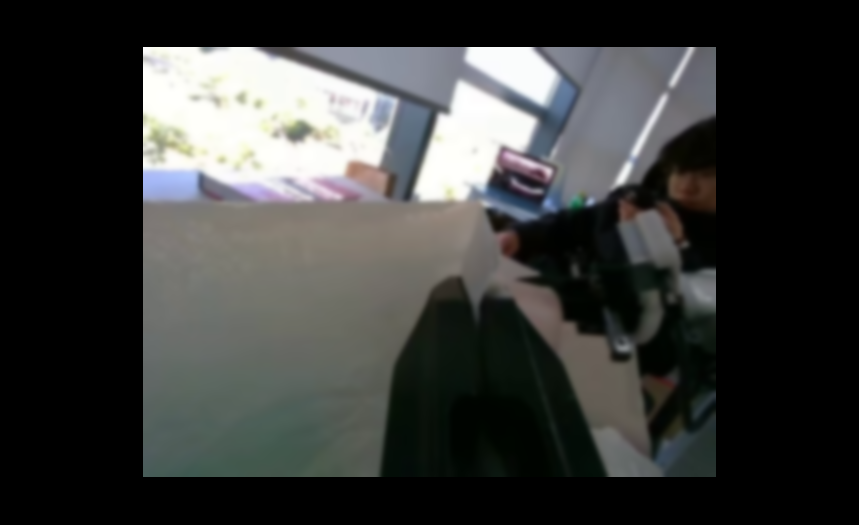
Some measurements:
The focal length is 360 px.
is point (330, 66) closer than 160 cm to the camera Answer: Yes.
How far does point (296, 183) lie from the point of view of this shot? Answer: Approximately 65.1 cm.
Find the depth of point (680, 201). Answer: Approximately 88.9 cm.
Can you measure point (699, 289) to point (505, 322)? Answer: Approximately 25.3 cm.
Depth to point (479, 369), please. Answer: Approximately 6.2 cm.
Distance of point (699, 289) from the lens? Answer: Approximately 24.9 cm.
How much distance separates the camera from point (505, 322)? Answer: Approximately 7.0 cm.
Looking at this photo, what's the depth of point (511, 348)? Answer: Approximately 6.5 cm.
